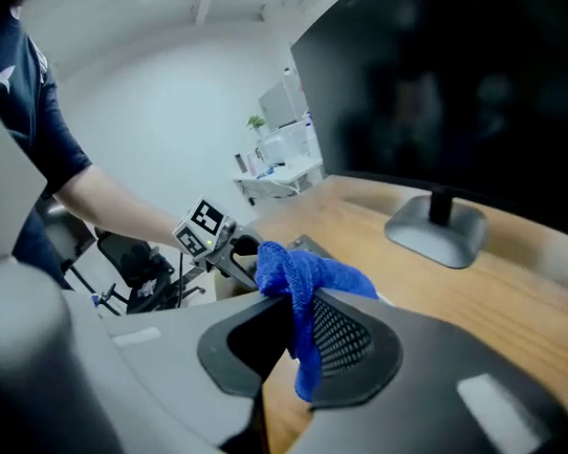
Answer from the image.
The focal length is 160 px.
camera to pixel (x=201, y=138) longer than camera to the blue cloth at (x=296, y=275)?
Yes
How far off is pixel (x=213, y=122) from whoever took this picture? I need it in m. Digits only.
1.448
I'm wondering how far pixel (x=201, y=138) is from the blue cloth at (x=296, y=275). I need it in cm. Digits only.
188.1
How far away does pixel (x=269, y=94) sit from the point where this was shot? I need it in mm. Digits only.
1402
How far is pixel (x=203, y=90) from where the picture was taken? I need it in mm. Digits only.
1270
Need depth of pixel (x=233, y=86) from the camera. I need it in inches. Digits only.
54.4
